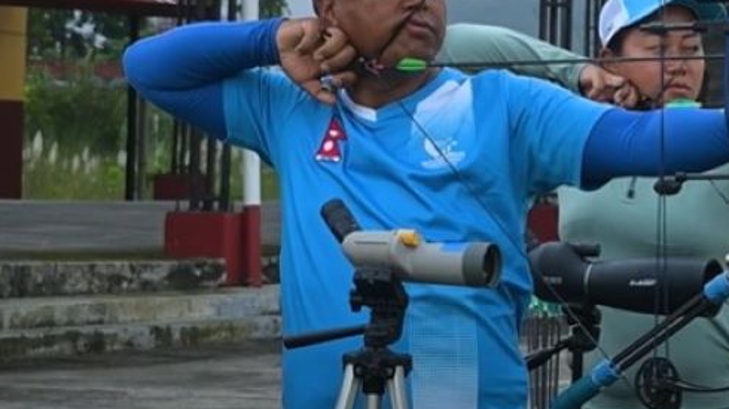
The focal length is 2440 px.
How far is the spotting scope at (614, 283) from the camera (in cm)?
401.2
